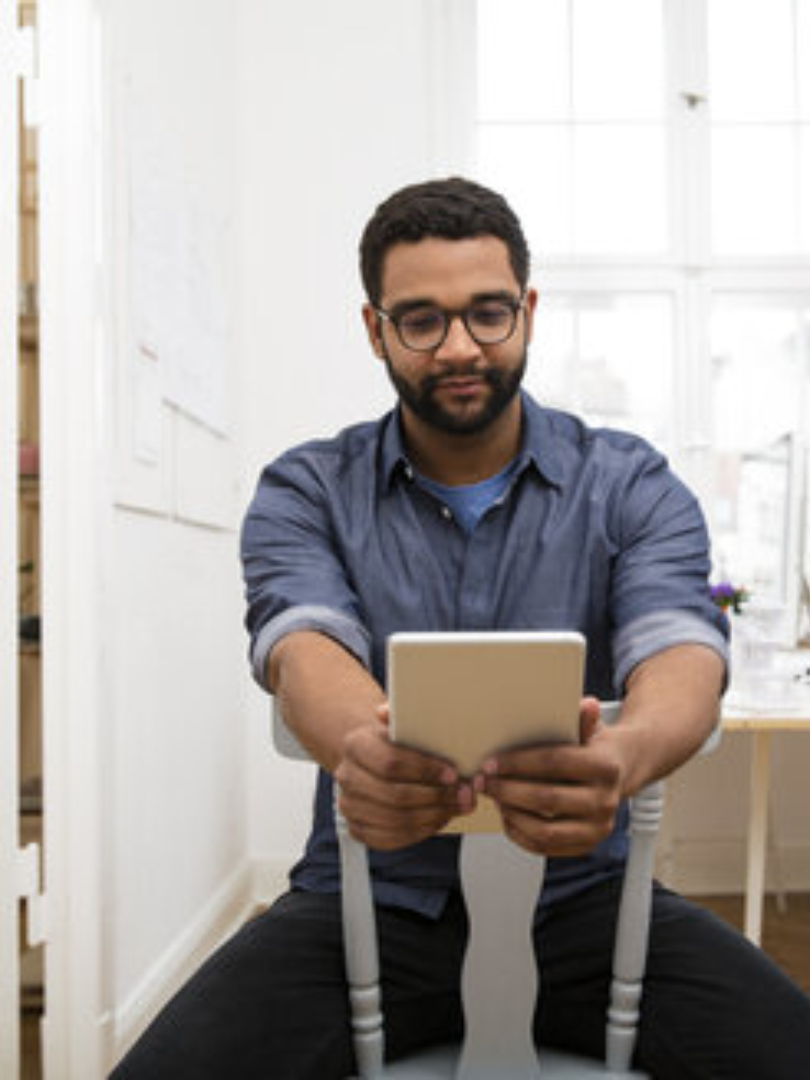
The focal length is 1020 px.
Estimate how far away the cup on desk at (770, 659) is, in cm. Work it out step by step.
Edges: (766, 608), (766, 712)
Actual size ≈ 19.0 cm
Size in the image = 712 - 608 = 104 px
Depth = focal length * actual size / size in the image = 1020 * 19.0 / 104 = 186.3 cm
